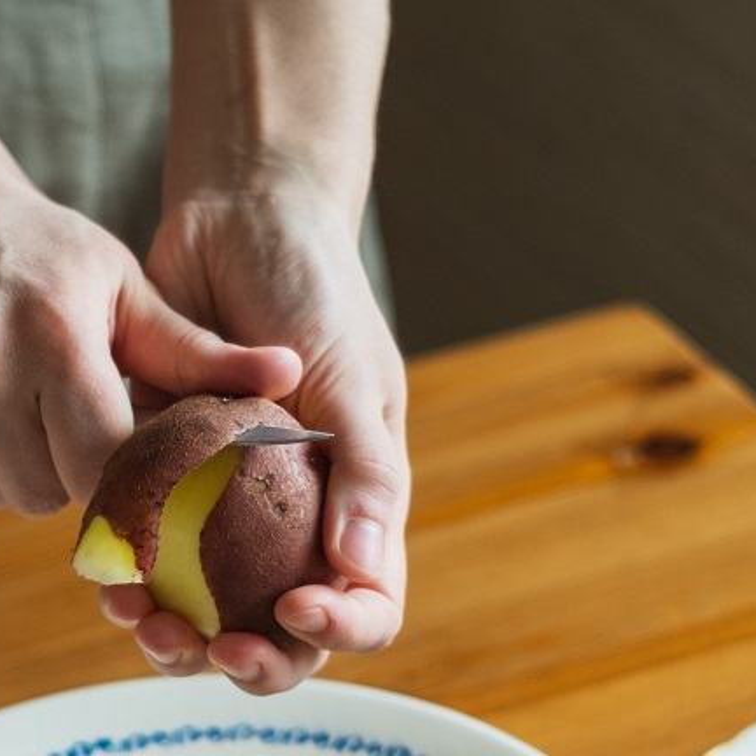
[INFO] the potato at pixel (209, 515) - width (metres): 0.067
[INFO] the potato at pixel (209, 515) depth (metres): 0.619
